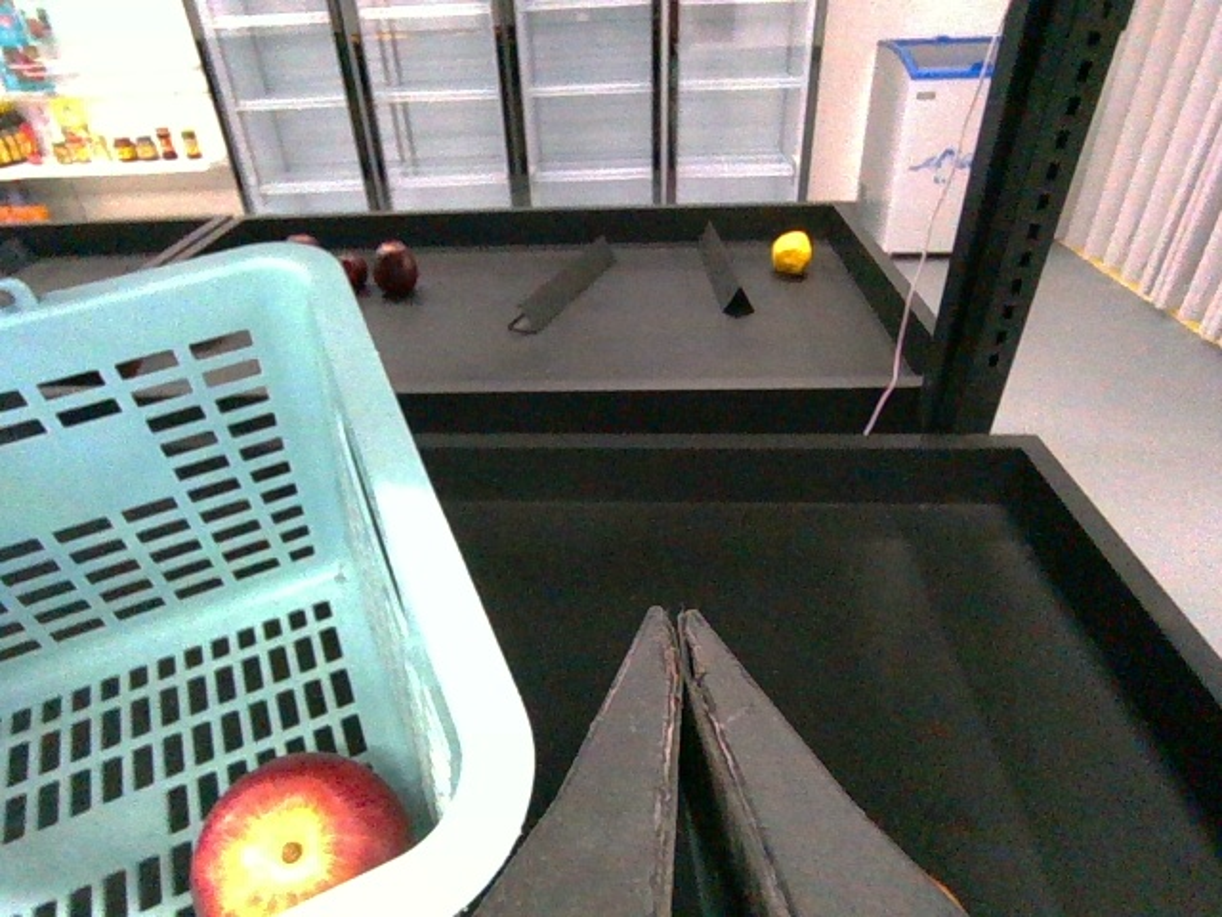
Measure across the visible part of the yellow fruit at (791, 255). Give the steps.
Physical size ≈ 8.1 cm
Edge pixels: (791, 230), (791, 277)
Apparent size = 277 − 230 = 47 px
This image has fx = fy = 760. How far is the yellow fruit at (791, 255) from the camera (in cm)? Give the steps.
Depth = focal length × physical size ÷ apparent size = 760 × 8.1 ÷ 47 = 131.0 cm
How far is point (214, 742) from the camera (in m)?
0.367
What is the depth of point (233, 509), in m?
0.395
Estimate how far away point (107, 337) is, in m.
0.313
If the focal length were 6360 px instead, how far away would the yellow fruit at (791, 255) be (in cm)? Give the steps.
Depth = focal length × physical size ÷ apparent size = 6360 × 8.1 ÷ 47 = 1096.1 cm
